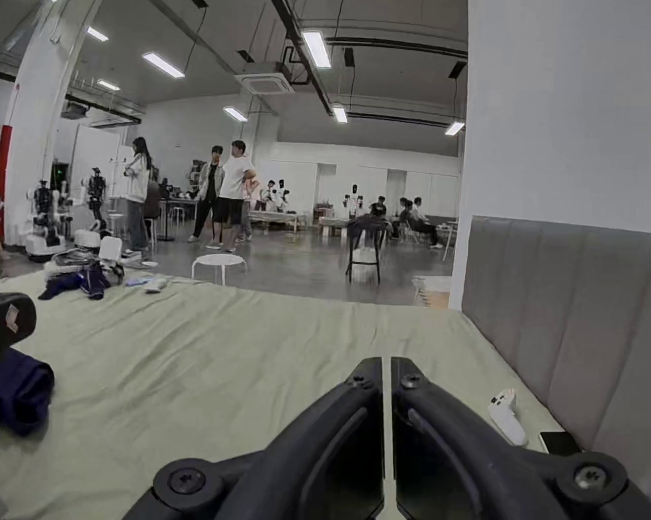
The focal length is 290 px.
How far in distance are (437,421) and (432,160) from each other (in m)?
7.802

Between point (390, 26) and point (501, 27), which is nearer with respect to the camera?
point (501, 27)

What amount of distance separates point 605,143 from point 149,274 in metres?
1.657

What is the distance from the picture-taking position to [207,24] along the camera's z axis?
5.154m

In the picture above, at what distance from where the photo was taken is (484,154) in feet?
3.474

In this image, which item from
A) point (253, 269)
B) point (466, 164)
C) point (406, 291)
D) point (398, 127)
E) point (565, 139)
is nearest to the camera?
point (565, 139)

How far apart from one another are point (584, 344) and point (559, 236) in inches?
8.76

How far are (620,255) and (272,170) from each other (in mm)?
7836

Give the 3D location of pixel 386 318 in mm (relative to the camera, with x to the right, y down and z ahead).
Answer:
(200, 201, 942)

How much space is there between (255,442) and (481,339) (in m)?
0.685

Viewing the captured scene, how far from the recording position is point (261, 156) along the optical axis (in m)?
7.516

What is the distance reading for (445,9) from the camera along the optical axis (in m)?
3.888

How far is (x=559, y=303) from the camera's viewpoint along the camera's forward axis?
415 millimetres

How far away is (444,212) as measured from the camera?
6756 millimetres

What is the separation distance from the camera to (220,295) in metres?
1.062

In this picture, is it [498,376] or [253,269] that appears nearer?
[498,376]

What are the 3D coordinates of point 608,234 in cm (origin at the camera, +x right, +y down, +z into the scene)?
(44.0, -3.2, 29.6)

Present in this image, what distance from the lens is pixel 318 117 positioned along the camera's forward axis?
7334mm

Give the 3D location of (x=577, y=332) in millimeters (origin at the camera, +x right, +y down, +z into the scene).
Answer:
(422, 141, 351)

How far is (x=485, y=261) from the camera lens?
80.6 cm

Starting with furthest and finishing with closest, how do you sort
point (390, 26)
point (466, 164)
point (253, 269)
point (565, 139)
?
1. point (390, 26)
2. point (253, 269)
3. point (466, 164)
4. point (565, 139)

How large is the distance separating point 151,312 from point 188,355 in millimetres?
308

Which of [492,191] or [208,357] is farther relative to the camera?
[492,191]
